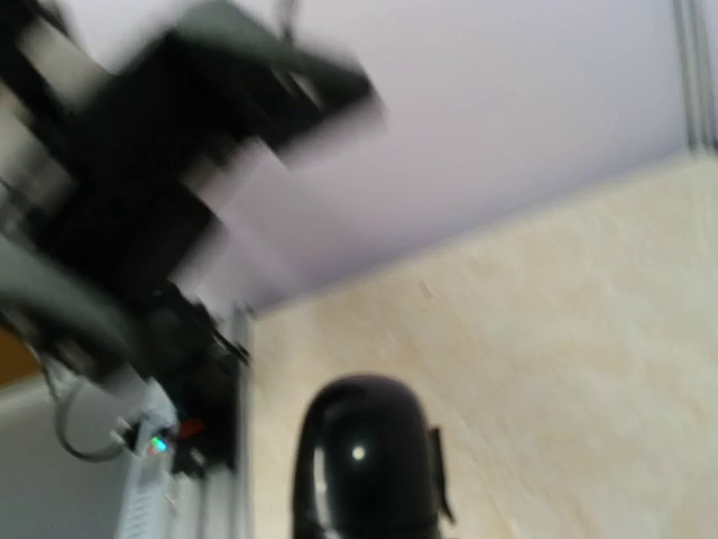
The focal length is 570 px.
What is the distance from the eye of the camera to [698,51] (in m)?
0.729

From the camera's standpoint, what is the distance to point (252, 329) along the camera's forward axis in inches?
29.05

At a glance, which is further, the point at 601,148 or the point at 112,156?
the point at 601,148

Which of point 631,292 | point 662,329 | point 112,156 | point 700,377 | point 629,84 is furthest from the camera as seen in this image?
point 629,84

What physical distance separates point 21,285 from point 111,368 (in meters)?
0.040

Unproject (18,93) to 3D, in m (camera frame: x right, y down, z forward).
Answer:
(-0.140, -0.074, 0.213)

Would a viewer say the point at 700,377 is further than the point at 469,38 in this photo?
No

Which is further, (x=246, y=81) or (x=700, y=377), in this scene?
(x=700, y=377)

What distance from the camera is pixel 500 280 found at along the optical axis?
649mm

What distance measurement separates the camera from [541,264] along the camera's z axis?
2.129 feet

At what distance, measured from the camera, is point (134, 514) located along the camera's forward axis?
490 millimetres

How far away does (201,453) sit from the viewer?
1.716 feet

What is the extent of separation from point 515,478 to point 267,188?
19.20 inches

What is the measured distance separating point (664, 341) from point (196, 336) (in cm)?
43.1

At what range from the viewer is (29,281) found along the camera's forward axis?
13.6cm

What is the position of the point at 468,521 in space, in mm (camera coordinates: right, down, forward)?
(82, 179, 384)

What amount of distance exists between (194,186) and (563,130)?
0.694 m

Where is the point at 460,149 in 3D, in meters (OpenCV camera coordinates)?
(0.145, -0.162, 0.758)

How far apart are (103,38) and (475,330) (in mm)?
544

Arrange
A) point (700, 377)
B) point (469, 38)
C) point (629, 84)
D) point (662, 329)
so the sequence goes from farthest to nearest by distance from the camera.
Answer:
point (629, 84)
point (469, 38)
point (662, 329)
point (700, 377)

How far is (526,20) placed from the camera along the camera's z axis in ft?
2.296

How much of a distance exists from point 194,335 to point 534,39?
56.7cm

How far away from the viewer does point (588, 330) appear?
0.520 meters
